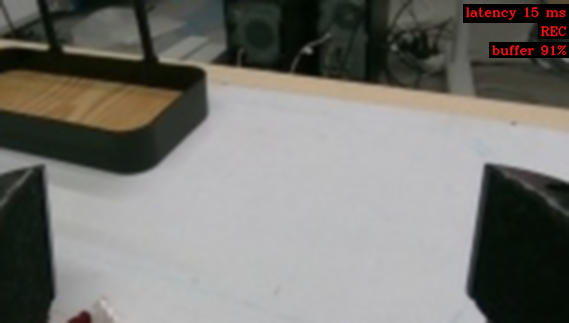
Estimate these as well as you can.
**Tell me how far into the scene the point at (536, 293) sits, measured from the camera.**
9.2 cm

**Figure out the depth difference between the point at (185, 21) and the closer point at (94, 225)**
233.0 cm

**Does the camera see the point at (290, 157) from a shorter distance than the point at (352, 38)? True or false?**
true

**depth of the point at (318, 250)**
30.2 cm

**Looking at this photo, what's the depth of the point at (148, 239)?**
31.1 cm

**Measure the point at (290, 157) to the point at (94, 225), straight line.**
12.4 cm

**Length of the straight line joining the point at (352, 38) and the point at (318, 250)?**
151.9 cm

